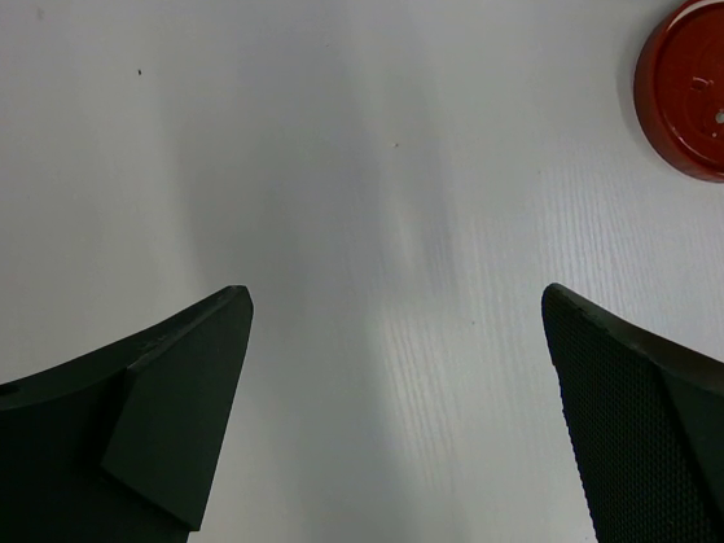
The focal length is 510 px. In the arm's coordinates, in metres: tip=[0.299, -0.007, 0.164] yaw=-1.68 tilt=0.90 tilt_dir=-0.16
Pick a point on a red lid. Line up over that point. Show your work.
Red lid: pixel (716, 64)
Where the gripper would land: (380, 273)
Offset right in the picture ~ 0.202 m
Offset up in the picture ~ 0.125 m
Picture right, in the arm's axes = (cos(yaw), sin(yaw)) = (cos(-1.68), sin(-1.68)) = (-0.109, -0.994)
Picture up, in the arm's axes = (-sin(yaw), cos(yaw)) = (0.994, -0.109)
Move = offset right * picture right + offset up * picture up = 0.202 * (-0.109, -0.994) + 0.125 * (0.994, -0.109) = (0.102, -0.214) m
Target = tip + move = (0.299, -0.007) + (0.102, -0.214) = (0.401, -0.221) m
Length of the move = sqrt(0.102**2 + (-0.214)**2) = 0.237 m
Lined up already (within 0.02 m)? 0.237 >= 0.02, so no
